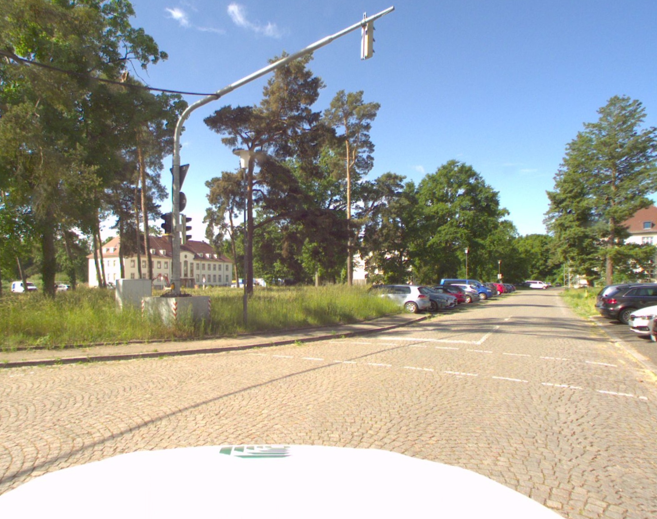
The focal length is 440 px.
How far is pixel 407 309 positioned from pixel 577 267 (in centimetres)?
6436

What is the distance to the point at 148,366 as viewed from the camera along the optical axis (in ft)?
25.1

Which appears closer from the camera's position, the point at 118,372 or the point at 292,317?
the point at 118,372

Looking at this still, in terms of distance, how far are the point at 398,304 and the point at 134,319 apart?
14.8 metres

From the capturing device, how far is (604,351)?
1125 centimetres

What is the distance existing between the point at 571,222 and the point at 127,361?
81.9m

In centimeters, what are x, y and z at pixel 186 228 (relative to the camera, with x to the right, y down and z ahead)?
(-428, -91, 1240)

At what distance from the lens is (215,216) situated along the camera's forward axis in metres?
75.1

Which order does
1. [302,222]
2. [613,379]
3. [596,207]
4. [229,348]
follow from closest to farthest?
[613,379], [229,348], [302,222], [596,207]

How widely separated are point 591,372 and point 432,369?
2.73 meters

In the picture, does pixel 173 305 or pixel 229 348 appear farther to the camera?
pixel 173 305

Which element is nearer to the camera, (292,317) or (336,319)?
(292,317)

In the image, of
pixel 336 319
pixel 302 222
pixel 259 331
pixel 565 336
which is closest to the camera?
pixel 259 331

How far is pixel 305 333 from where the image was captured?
1272cm

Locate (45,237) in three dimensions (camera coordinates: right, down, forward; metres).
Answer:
(-14.42, -1.16, 20.05)

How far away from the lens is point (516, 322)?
18.1 meters

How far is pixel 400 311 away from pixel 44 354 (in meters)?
15.9

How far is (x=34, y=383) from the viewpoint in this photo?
5941mm

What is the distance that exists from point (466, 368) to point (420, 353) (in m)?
1.66

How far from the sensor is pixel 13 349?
8675 millimetres

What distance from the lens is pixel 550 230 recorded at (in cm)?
8509

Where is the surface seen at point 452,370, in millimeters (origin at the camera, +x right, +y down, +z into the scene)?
(2025, 1883, 7929)

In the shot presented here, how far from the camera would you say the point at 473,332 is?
45.7ft
